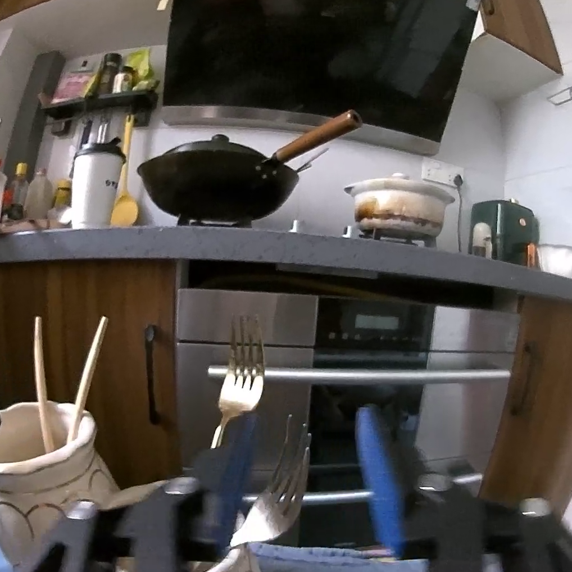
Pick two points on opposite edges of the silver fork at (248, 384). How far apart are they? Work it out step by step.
Physical size ≈ 2.5 cm
Endpoints: (223, 380), (263, 387)
Apparent size = √((263 - 223)² + (387 - 380)²) = 41 px
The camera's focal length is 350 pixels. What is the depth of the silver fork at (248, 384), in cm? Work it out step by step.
Distance = focal length × physical size / apparent size = 350 × 2.5 / 41 = 21.3 cm
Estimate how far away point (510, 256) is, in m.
0.94
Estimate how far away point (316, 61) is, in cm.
77.6
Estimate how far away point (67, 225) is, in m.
0.44
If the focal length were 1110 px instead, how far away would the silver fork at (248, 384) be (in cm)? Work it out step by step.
Distance = focal length × physical size / apparent size = 1110 × 2.5 / 41 = 67.7 cm
